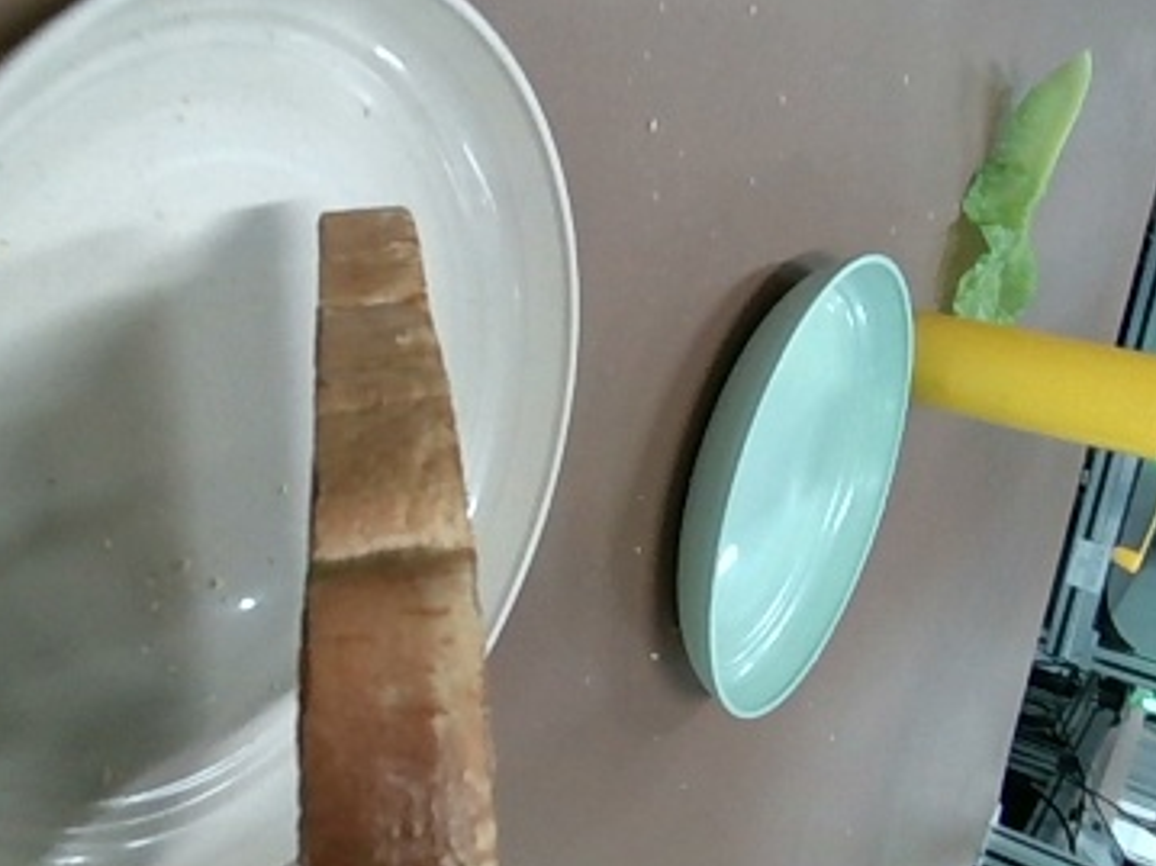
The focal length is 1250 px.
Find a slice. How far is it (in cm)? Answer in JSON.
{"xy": [400, 725], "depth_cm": 11.0}
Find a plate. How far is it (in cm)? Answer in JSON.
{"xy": [59, 468], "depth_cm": 21.8}
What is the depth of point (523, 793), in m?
0.43
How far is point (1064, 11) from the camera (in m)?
0.76
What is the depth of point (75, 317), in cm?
20.9
